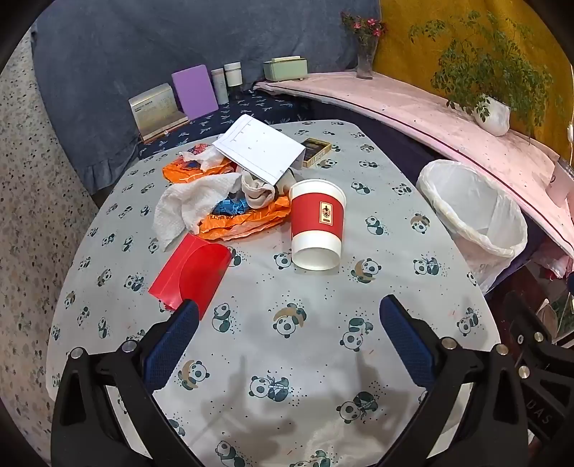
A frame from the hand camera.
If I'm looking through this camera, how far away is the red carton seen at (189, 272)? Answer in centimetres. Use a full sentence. Looking through the camera, the red carton seen at (189, 272) is about 21.1 centimetres away.
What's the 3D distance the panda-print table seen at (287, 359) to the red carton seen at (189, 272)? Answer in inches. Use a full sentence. The real-world distance between the panda-print table seen at (287, 359) and the red carton seen at (189, 272) is approximately 5.1 inches.
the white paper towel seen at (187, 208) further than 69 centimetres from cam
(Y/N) N
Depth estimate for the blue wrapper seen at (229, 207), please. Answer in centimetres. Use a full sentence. The estimated depth of the blue wrapper seen at (229, 207) from the camera is 28.7 centimetres.
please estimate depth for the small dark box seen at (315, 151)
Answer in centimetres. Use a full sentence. The z-distance from the camera to the small dark box seen at (315, 151) is 40.1 centimetres.
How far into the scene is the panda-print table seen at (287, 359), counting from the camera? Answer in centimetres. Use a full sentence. The range from the camera to the panda-print table seen at (287, 359) is 18.1 centimetres.
